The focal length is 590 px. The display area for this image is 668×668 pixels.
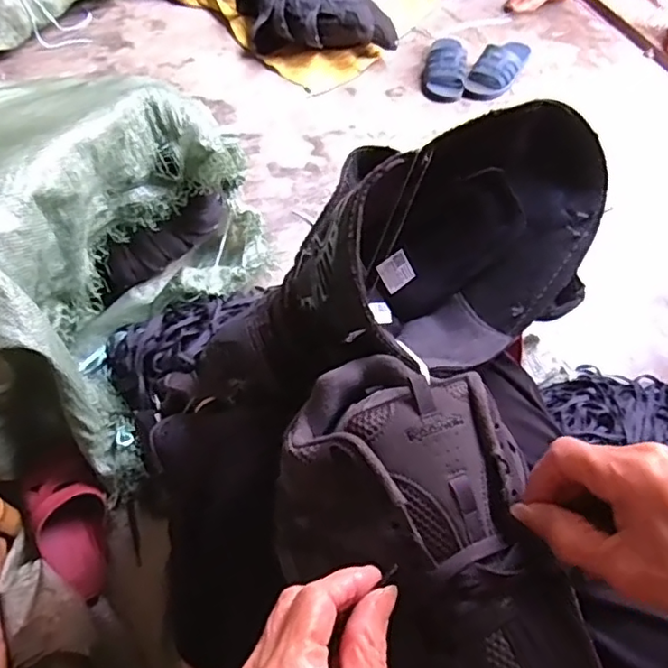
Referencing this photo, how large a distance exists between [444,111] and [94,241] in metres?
0.88

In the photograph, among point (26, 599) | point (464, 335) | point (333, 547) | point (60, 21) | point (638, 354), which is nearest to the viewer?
point (333, 547)

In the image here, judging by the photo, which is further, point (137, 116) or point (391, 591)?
point (137, 116)

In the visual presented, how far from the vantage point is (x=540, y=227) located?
0.46 meters

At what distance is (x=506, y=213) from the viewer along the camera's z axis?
46.1 cm

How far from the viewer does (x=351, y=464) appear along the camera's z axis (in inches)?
12.17

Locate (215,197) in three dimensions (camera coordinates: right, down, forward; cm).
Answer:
(-20.5, -23.6, 102.1)

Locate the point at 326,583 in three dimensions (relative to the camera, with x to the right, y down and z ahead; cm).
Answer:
(-0.3, 11.3, 26.7)

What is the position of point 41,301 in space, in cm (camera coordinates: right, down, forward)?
(-39.8, -4.5, 80.5)

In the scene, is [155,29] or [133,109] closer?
[133,109]

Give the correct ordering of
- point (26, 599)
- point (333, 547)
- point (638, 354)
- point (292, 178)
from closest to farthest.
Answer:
point (333, 547) < point (26, 599) < point (638, 354) < point (292, 178)

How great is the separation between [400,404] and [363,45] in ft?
4.62

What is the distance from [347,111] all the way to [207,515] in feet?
4.01

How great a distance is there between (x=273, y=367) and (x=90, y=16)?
1.66 m

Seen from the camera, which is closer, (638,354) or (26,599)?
(26,599)

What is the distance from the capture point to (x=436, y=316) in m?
0.47

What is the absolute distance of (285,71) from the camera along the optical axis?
1515 mm

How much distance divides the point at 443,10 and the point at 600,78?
1.586 ft

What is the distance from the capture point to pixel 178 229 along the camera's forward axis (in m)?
1.00

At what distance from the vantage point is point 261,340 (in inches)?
20.62

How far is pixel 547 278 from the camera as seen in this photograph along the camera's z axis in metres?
0.44

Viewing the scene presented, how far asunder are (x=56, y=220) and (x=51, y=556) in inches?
17.29

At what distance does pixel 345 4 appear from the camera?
4.730 ft
